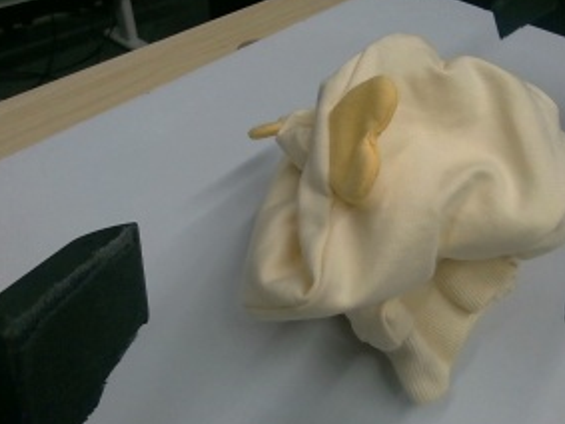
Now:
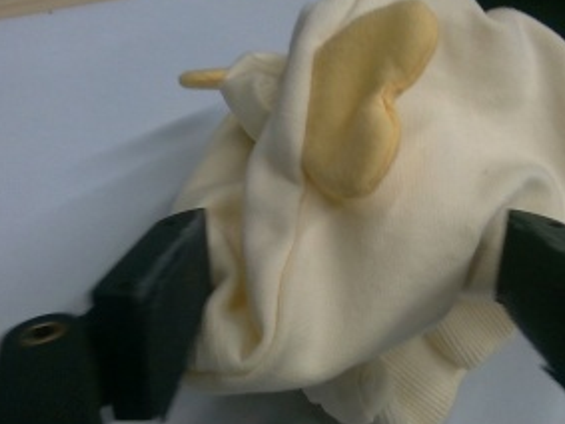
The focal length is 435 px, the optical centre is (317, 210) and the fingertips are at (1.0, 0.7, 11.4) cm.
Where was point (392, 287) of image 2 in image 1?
[387, 249]
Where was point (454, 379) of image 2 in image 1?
[466, 321]
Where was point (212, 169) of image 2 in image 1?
[278, 193]
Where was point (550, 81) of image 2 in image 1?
[497, 100]
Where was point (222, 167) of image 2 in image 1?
[284, 191]
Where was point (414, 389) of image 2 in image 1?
[434, 328]
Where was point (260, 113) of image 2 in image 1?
[303, 153]
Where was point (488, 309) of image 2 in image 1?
[486, 268]
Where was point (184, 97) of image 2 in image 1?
[251, 143]
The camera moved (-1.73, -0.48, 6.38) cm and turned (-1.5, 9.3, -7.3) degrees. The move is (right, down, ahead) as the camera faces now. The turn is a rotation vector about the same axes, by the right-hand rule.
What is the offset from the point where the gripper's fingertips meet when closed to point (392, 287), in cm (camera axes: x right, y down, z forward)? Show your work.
Match in image 1: (387, 249)
Lens distortion: small
With the camera's turn undone = (387, 249) rotated by (1.5, -9.3, 7.3) degrees = (311, 241)
Parallax in x = 311 - 392 = -81 px
Pixels from centre = 311 - 317 = -6 px
Depth = (focal length × move right - pixels from centre × move ahead) / parallax = (435 × (-1.73) - (-6) × 6.38) / (-81) = (-752.55 - (-38.28)) / (-81) = -714.27 / (-81) = 8.8 cm
Right of the camera = (x - centre x) × depth / focal length = (392 - 317) × 8.8 / 435 = 1.5 cm
Down from the camera = (y - centre y) × depth / focal length = (287 - 210) × 8.8 / 435 = 1.6 cm
From the fingertips = (right, down, depth) - fingertips = (1.5, 1.6, 8.8) - (1.0, 0.7, 11.4) = (0.5, 0.9, -2.6) cm
Between the fingers? maybe
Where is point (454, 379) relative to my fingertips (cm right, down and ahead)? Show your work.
Match in image 1: (466, 321)
Lens distortion: small
With the camera's turn undone = (466, 321) rotated by (1.5, -9.3, 7.3) degrees = (376, 318)
Parallax in x = 376 - 454 = -78 px
Pixels from centre = 376 - 317 = 59 px
Depth = (focal length × move right - pixels from centre × move ahead) / parallax = (435 × (-1.73) - 59 × 6.38) / (-78) = (-752.55 - 376.42) / (-78) = -1128.97 / (-78) = 14.5 cm
Right of the camera = (x - centre x) × depth / focal length = (454 - 317) × 14.5 / 435 = 4.6 cm
Down from the camera = (y - centre y) × depth / focal length = (379 - 210) × 14.5 / 435 = 5.6 cm
From the fingertips = (right, down, depth) - fingertips = (4.6, 5.6, 14.5) - (1.0, 0.7, 11.4) = (3.6, 4.9, 3.1) cm
Between the fingers? no
